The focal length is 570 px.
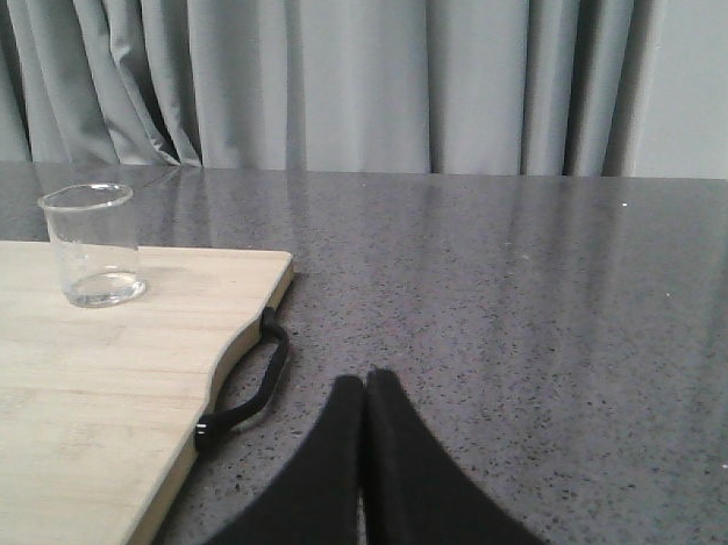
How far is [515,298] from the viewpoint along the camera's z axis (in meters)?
0.37

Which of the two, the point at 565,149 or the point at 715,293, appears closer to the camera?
the point at 715,293

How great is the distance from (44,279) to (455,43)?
1.620ft

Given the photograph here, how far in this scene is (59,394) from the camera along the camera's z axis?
0.813 ft

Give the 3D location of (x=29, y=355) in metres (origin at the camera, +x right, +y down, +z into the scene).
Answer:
(-0.161, 0.040, 0.280)

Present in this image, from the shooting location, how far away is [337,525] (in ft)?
0.22

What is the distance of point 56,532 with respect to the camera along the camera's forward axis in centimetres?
18.0

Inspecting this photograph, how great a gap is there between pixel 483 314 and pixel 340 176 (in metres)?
0.38

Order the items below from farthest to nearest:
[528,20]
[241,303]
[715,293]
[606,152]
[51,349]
[606,152] > [528,20] > [715,293] > [241,303] > [51,349]

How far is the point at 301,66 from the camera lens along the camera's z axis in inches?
27.38

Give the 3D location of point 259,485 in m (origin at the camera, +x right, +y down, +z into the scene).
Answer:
(-0.040, 0.081, 0.221)

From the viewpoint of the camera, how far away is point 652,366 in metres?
0.30

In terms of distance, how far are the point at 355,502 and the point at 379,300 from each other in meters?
0.30

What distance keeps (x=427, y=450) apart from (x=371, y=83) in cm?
62.7

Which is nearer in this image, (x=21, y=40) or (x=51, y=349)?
(x=51, y=349)

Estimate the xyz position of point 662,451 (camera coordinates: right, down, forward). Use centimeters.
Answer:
(12.3, 7.4, 23.8)

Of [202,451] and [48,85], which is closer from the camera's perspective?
[202,451]

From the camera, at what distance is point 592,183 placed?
65.0 centimetres

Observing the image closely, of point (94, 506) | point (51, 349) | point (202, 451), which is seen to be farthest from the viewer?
point (51, 349)

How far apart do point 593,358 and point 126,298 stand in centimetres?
26.6

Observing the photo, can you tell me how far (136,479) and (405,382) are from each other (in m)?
0.13

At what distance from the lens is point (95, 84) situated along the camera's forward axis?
697 millimetres

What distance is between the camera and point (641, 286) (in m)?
0.39
